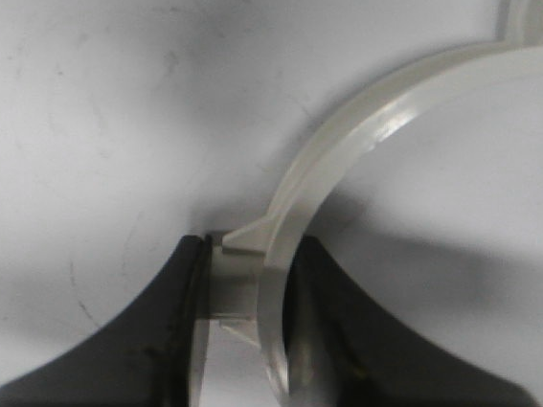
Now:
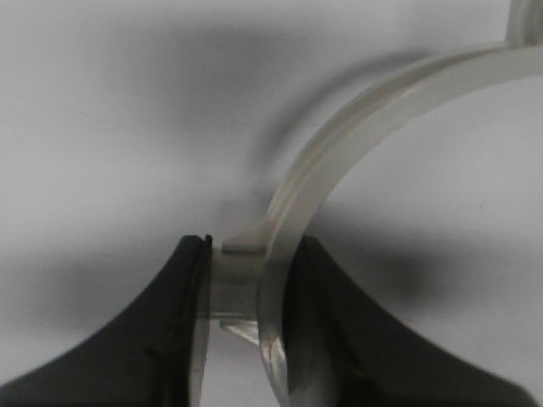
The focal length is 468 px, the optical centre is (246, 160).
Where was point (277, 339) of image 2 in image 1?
moved
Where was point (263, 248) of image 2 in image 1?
moved
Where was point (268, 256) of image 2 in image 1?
moved
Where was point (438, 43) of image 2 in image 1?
out of view
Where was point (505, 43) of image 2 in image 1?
moved
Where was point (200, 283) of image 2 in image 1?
on the gripper
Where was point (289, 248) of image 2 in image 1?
moved
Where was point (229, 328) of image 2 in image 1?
moved
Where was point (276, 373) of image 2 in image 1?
moved
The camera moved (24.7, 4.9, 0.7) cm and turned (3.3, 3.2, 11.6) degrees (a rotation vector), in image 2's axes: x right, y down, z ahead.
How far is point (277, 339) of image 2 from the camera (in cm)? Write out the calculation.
In image 1: it moved, so can't triangulate
Depth ≈ 11.8 cm
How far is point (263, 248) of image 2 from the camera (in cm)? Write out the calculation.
In image 1: it moved, so can't triangulate
Depth ≈ 11.7 cm
